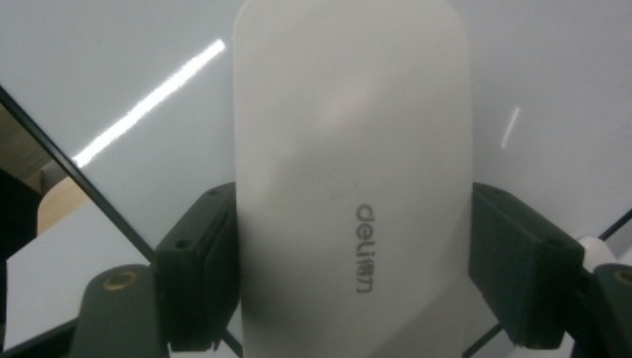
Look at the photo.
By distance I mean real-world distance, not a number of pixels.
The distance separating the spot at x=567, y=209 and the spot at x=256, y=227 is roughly 12.0 centimeters.
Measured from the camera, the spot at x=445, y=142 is 9.2 centimeters away.
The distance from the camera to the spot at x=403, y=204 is 9.1 centimeters.
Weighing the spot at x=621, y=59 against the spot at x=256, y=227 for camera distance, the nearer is the spot at x=256, y=227.
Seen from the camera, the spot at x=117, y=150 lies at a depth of 10.4 centimeters.
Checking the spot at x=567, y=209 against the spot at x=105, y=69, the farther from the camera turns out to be the spot at x=567, y=209.
